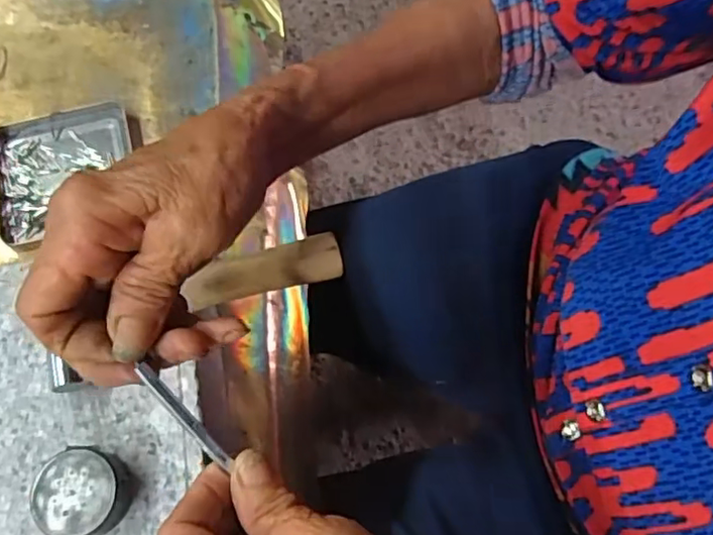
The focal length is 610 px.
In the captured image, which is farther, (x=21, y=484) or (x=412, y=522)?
(x=412, y=522)

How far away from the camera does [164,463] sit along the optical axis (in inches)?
11.20

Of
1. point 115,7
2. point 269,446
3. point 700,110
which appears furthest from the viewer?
point 115,7

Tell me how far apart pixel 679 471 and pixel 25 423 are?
0.306 meters

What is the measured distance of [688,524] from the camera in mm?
274

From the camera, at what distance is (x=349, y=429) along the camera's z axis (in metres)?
0.891

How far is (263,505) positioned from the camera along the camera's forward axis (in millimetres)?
214

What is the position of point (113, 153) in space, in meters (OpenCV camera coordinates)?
(-0.178, -0.082, 0.438)

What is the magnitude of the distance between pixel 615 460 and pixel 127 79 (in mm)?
417

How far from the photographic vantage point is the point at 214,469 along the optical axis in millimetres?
226

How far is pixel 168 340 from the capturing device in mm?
224

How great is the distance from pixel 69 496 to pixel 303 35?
3.414 ft

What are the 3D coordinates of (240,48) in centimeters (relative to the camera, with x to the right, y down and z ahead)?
(-9.3, -17.2, 47.9)

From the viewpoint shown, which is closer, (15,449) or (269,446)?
(15,449)

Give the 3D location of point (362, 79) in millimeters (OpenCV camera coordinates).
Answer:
(2, -84, 276)

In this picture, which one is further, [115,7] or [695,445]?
[115,7]

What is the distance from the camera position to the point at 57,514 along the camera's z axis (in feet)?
0.840

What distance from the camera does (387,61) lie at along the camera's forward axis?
28.2 cm

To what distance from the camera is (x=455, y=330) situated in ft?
1.637

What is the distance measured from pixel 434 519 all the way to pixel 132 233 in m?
0.290

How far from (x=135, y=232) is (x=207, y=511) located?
10.1cm

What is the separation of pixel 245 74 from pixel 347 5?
31.21 inches

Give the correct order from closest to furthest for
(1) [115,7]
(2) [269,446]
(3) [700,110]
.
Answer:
1. (3) [700,110]
2. (2) [269,446]
3. (1) [115,7]
